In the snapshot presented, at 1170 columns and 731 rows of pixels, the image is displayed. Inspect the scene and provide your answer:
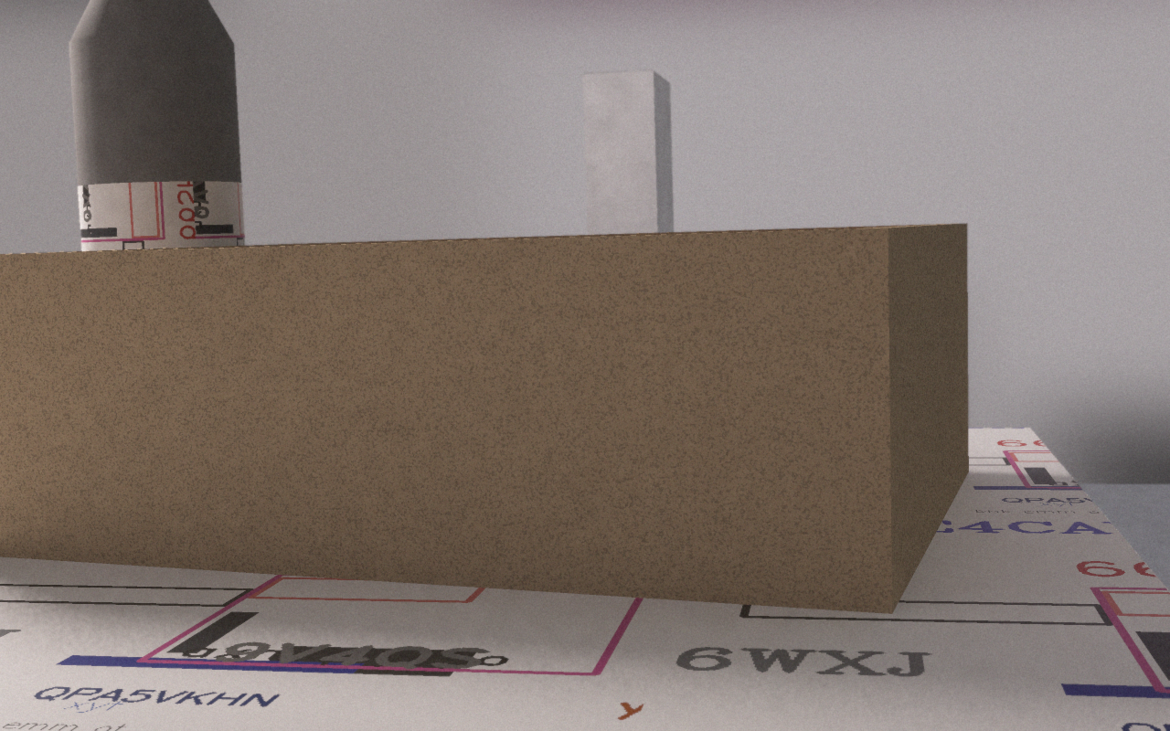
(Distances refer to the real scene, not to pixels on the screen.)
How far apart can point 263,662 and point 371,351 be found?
12.6cm

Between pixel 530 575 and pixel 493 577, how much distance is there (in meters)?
0.014

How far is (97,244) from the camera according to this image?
0.758m

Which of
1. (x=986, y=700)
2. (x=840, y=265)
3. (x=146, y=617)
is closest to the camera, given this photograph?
(x=986, y=700)

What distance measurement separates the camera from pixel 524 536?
1.578ft

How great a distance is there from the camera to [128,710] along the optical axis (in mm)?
371

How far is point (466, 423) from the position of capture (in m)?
0.484

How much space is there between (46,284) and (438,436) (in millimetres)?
173

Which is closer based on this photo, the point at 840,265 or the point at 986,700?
the point at 986,700

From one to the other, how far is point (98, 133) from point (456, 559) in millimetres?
386

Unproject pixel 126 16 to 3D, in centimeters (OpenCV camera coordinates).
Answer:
(-24.2, -18.4, 74.3)

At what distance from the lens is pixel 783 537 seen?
450 millimetres

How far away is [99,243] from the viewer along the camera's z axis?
75.6cm

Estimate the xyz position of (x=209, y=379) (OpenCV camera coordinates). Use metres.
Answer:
(-0.138, 0.005, 0.519)

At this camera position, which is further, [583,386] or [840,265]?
[583,386]

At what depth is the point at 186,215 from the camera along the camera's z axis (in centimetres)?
75.5

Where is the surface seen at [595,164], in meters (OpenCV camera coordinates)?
(0.018, -0.354, 2.476)

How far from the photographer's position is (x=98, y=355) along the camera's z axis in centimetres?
53.5

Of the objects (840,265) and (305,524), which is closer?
(840,265)

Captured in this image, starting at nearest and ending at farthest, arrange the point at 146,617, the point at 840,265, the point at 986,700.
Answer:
the point at 986,700
the point at 840,265
the point at 146,617

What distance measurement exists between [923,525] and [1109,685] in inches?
5.94

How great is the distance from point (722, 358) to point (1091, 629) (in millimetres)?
137

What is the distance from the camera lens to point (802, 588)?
0.449m
